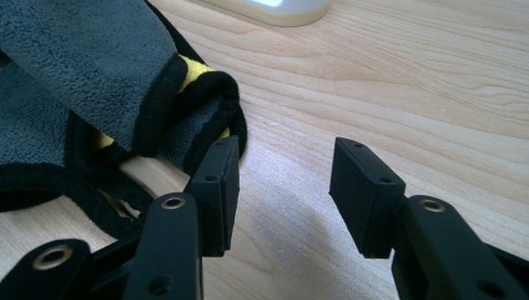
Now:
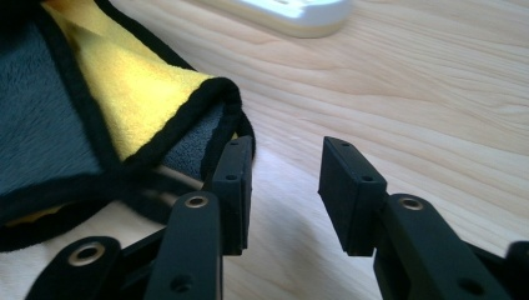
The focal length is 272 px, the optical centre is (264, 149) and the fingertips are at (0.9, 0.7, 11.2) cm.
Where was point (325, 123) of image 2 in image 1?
[304, 108]
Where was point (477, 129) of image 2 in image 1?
[454, 110]
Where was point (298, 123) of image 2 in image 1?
[278, 109]
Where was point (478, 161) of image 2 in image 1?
[455, 142]
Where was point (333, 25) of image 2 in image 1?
[315, 13]
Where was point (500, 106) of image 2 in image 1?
[478, 88]
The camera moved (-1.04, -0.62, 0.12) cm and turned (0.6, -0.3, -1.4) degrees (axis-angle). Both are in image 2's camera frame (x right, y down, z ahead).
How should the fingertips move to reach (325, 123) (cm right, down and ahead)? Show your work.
In image 1: (304, 108)
Lens distortion: small
Corrected for the turn = (304, 108) rotated by (-0.6, 0.3, 1.4) degrees = (306, 112)
Parallax in x = 306 - 325 = -19 px
Pixels from centre = 306 - 264 = 42 px
Depth = (focal length * move right - pixels from centre * move ahead) / parallax = (272 * (-1.04) - 42 * 0.12) / (-19) = (-282.88 - 5.04) / (-19) = -287.92 / (-19) = 15.2 cm
Right of the camera = (x - centre x) * depth / focal length = (325 - 264) * 15.2 / 272 = 3.4 cm
Down from the camera = (y - centre y) * depth / focal length = (123 - 149) * 15.2 / 272 = -1.5 cm
Offset = (right, down, depth) - fingertips = (3.4, -1.5, 15.2) - (0.9, 0.7, 11.2) = (2.5, -2.2, 4.0) cm
Would closing now pinch that exact spot? no
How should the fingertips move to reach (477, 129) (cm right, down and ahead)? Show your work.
In image 1: (454, 110)
Lens distortion: small
Corrected for the turn = (454, 110) rotated by (-0.6, 0.3, 1.4) degrees = (457, 117)
Parallax in x = 457 - 477 = -20 px
Pixels from centre = 457 - 264 = 193 px
Depth = (focal length * move right - pixels from centre * move ahead) / parallax = (272 * (-1.04) - 193 * 0.12) / (-20) = (-282.88 - 23.16) / (-20) = -306.04 / (-20) = 15.3 cm
Right of the camera = (x - centre x) * depth / focal length = (477 - 264) * 15.3 / 272 = 12.0 cm
Down from the camera = (y - centre y) * depth / focal length = (129 - 149) * 15.3 / 272 = -1.1 cm
Offset = (right, down, depth) - fingertips = (12.0, -1.1, 15.3) - (0.9, 0.7, 11.2) = (11.1, -1.8, 4.1) cm
Would closing now pinch that exact spot? no
